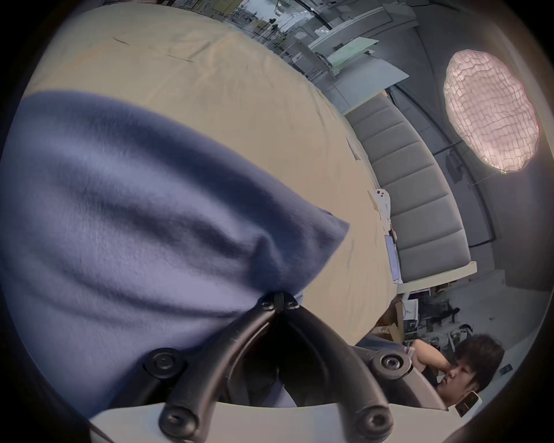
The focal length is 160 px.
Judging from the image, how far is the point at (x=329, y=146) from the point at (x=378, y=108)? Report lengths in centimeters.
They're about 83.7 cm apart.
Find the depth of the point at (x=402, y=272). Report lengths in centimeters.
Looks like 57.8 cm.
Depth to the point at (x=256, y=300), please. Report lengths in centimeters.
Depth: 9.8 cm.
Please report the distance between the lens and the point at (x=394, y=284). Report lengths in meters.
0.443 m or so.
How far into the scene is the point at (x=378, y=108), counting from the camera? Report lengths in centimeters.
I'd estimate 74.9 cm.
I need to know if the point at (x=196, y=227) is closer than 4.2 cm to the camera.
No
